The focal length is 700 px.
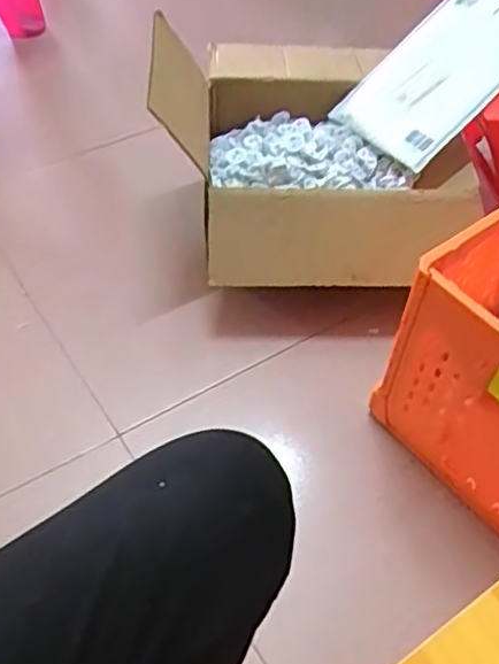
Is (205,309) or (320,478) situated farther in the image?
(205,309)

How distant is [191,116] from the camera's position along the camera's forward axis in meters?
1.145

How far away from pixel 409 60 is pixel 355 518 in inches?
29.09

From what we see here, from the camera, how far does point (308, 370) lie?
1010 mm

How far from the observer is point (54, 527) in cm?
44.3

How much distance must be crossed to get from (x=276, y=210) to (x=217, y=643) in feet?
2.278

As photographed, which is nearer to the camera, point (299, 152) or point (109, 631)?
point (109, 631)

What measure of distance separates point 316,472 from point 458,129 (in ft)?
1.849

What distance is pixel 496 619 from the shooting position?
320mm

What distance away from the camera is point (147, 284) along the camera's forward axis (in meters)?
1.476

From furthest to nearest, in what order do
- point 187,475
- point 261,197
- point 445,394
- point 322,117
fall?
point 322,117
point 261,197
point 445,394
point 187,475

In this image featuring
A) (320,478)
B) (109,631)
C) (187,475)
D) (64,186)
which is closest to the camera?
(109,631)

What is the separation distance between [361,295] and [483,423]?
29.5 cm

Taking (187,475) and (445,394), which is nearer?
(187,475)

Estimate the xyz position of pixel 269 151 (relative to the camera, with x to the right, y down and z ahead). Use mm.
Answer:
(32, -282, 1091)

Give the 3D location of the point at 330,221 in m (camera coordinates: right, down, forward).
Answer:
(0.116, -0.159, 0.999)

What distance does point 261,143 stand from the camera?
1138 millimetres

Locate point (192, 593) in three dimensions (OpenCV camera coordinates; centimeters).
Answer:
(-3.4, 15.7, 41.9)

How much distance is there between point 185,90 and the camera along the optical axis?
1.087 metres

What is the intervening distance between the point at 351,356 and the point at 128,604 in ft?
2.213

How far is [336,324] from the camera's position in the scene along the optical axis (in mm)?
1081

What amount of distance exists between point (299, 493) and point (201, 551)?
0.491m

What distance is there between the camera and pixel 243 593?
0.439 m
